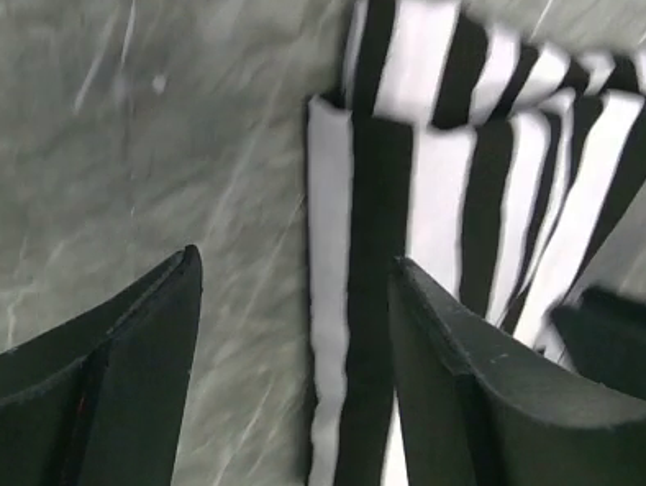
**Question:** Which one is closer to the lens, the spot at pixel (320, 133) or the spot at pixel (494, 422), in this image? Return JSON.
**Answer:** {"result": "spot at pixel (494, 422)"}

**Question:** What distance is the spot at pixel (495, 388) from the camera at? In metres, please. Return JSON.
**Answer:** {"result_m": 0.077}

**Question:** The spot at pixel (164, 348) or the spot at pixel (127, 408): which one is farther away from the camera? Return JSON.
**Answer:** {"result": "spot at pixel (164, 348)"}

**Question:** the depth at the spot at pixel (191, 171)? In metres, please. Return JSON.
**Answer:** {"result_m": 0.185}

**Question:** What is the distance between the camera and the spot at pixel (327, 30)? In metres, please. Return JSON.
**Answer:** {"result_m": 0.190}

